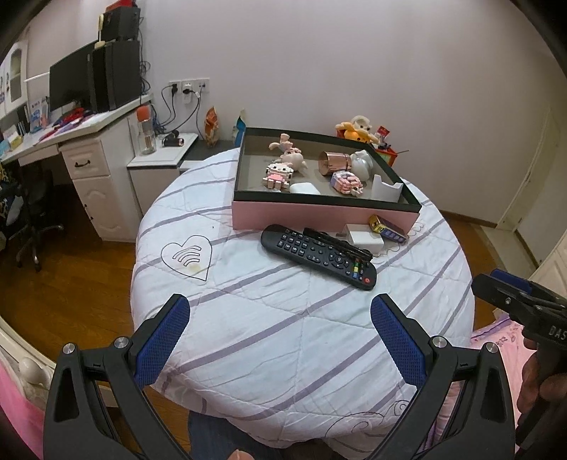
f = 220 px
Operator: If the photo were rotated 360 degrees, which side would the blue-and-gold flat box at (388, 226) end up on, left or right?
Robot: Right.
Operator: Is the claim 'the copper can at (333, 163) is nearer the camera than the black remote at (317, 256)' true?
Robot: No.
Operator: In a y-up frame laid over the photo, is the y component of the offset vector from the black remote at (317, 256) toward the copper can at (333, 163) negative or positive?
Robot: Positive.
